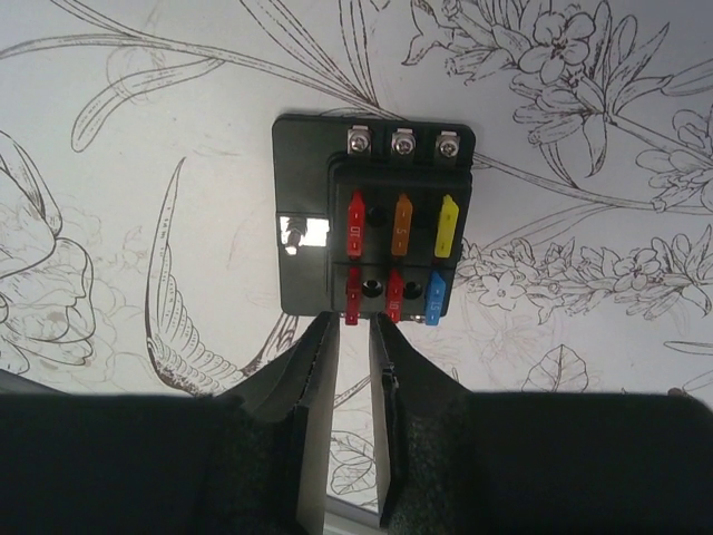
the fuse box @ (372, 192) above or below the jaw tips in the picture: above
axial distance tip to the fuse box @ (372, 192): 3.2 cm
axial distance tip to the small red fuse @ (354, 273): 2.0 cm
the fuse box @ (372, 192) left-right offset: right: 1.0 cm
